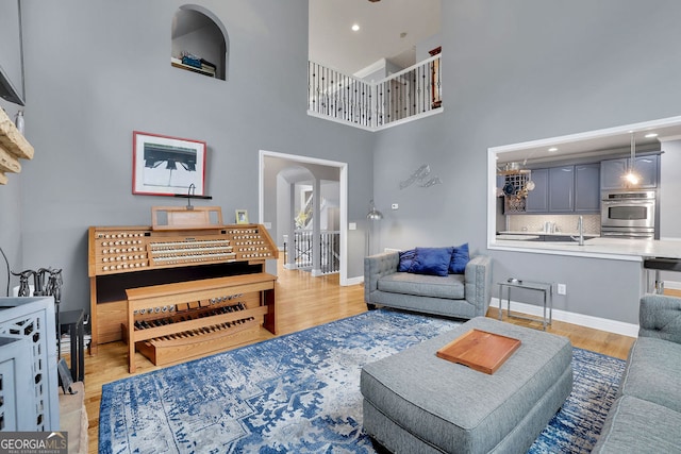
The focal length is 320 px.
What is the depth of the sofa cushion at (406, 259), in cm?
429.3
